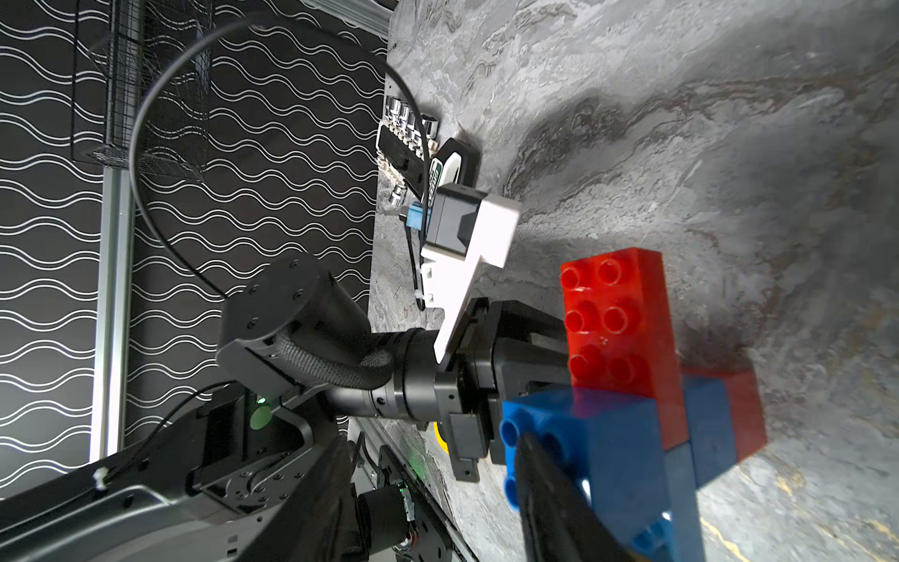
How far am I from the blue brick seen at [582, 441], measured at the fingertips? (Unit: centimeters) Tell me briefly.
4.1 cm.
